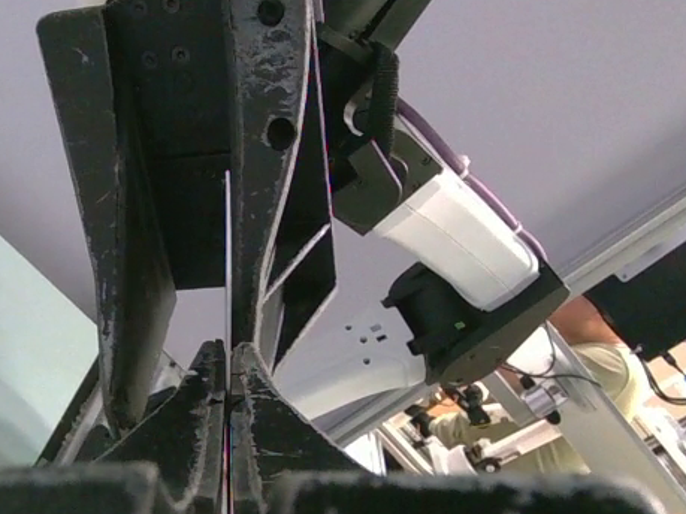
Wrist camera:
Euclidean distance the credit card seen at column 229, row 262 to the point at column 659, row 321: 89 cm
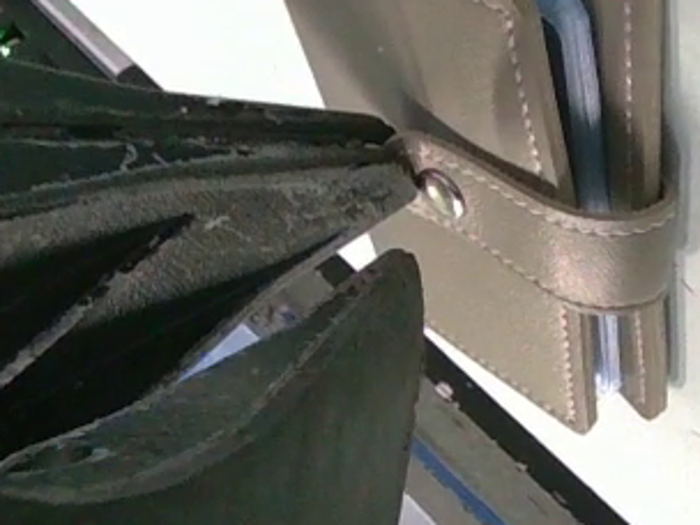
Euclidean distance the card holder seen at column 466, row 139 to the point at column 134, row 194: 5 cm
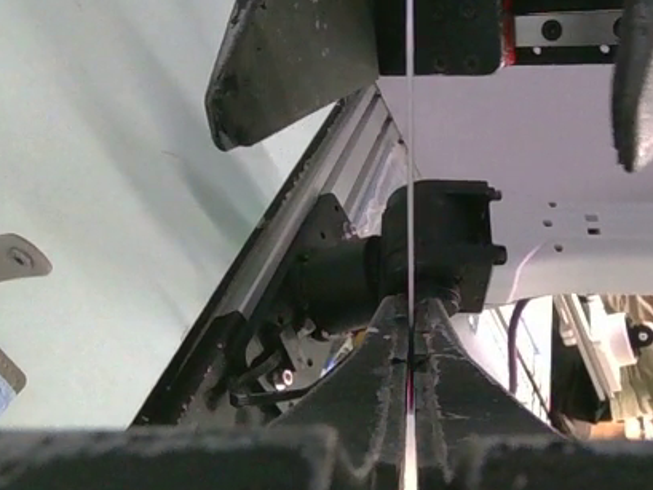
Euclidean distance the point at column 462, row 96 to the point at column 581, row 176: 16 cm
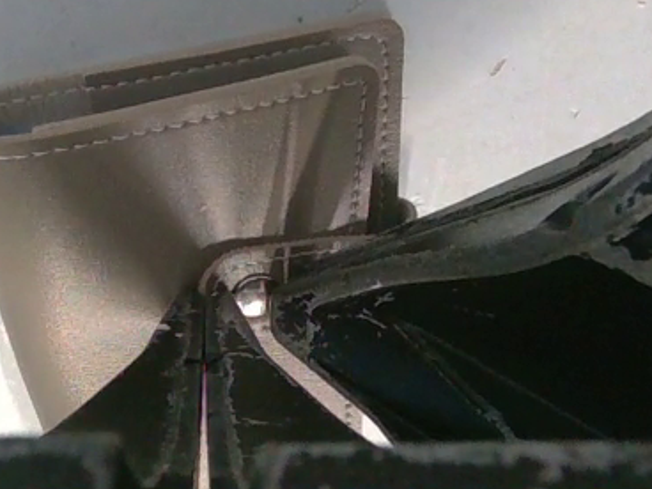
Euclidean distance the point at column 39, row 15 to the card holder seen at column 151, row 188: 3 cm
